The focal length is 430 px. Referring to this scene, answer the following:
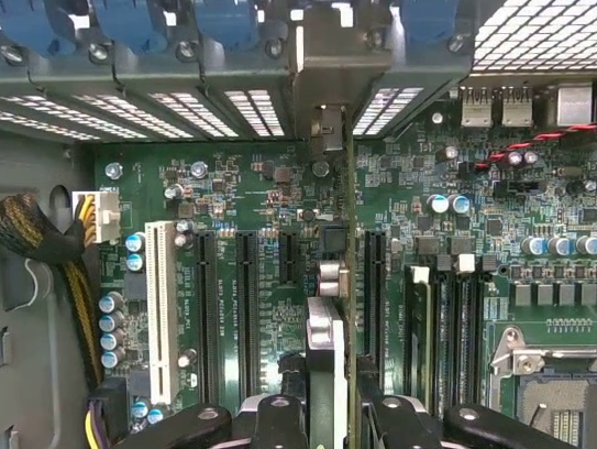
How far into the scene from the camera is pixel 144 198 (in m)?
0.211

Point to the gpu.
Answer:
[325, 333]

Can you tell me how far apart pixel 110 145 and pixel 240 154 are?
6.4 centimetres

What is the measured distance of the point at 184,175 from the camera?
210mm

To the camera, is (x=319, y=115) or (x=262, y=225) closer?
(x=319, y=115)

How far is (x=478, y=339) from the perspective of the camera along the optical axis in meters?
0.206

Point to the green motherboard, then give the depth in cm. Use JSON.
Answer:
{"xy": [260, 211], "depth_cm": 21.0}

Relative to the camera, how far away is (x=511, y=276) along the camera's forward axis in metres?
0.207

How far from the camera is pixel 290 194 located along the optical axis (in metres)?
0.209

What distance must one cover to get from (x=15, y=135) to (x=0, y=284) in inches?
2.22

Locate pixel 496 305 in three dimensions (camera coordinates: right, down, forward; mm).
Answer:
(96, 39, 209)

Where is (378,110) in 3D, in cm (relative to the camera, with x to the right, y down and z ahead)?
(2.6, -3.7, 14.1)

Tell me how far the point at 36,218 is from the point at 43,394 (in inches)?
3.30

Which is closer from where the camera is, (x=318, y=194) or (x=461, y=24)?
(x=461, y=24)

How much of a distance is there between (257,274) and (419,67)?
13.6cm

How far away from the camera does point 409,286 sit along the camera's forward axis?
204 mm

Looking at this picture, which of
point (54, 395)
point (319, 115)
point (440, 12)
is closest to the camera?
point (440, 12)

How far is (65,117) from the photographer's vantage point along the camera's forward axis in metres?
0.145

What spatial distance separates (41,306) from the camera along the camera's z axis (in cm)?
18.1

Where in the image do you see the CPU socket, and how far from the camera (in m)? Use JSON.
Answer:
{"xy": [562, 397], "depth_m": 0.208}
